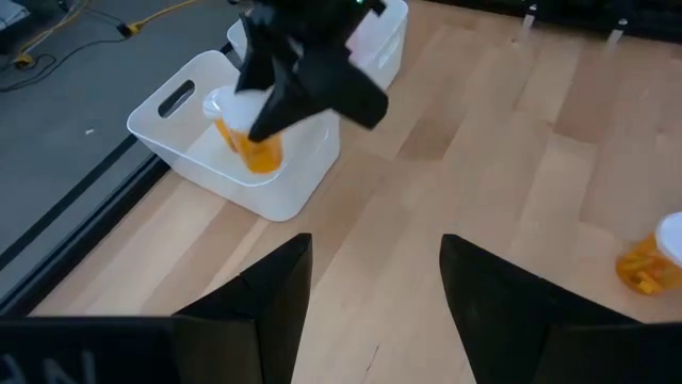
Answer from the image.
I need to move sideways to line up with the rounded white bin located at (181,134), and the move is 20.6 cm to the left.
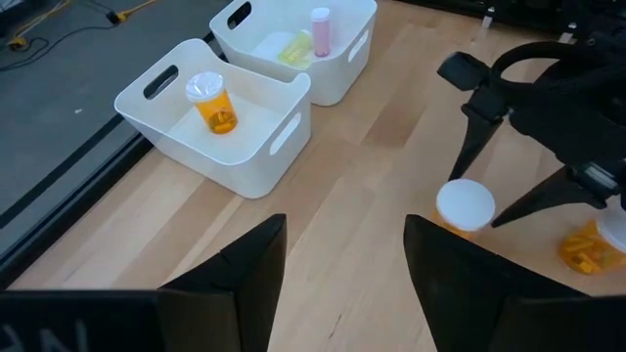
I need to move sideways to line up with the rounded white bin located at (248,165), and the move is 7.4 cm to the left.
